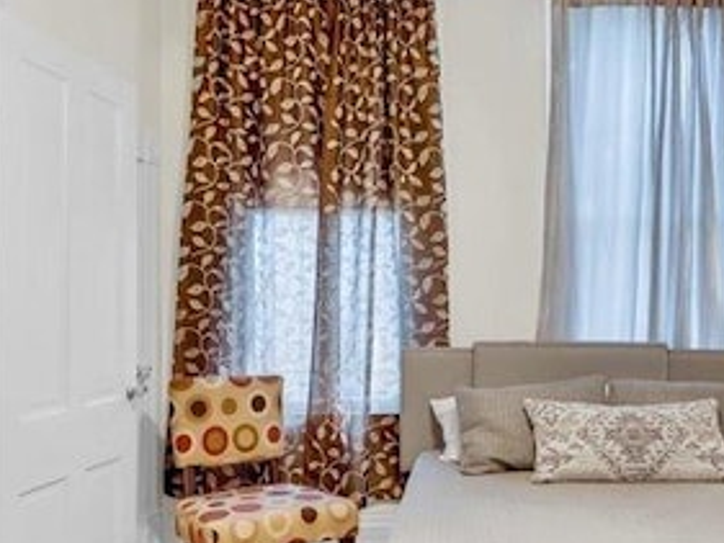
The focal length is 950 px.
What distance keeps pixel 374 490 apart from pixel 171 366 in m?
1.09

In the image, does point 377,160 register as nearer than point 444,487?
No

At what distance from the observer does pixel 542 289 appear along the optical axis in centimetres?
430

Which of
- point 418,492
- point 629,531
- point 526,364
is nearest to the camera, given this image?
point 629,531

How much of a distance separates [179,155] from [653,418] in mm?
2457

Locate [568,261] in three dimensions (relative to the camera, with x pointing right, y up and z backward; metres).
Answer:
(0.96, 0.05, -4.30)

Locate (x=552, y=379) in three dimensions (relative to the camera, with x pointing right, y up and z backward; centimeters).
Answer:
(81, -46, -393)

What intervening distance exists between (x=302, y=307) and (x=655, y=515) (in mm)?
2098

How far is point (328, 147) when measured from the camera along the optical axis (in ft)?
14.2

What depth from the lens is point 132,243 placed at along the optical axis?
378 centimetres

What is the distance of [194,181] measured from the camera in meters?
4.42

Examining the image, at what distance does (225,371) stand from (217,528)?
1.11 m

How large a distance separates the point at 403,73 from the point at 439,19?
34cm

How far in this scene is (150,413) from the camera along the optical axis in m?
4.40

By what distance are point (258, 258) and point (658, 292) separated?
6.02ft

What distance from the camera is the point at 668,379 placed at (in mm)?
3926

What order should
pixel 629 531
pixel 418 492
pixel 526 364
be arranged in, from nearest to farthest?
pixel 629 531, pixel 418 492, pixel 526 364

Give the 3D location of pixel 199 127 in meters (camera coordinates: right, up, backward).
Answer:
(-0.72, 0.65, -4.43)

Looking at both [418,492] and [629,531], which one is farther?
[418,492]

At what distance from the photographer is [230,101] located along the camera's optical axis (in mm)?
4419

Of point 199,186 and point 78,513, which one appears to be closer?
point 78,513

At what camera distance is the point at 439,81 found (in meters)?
4.40

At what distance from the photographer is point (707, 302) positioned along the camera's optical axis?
13.7 feet
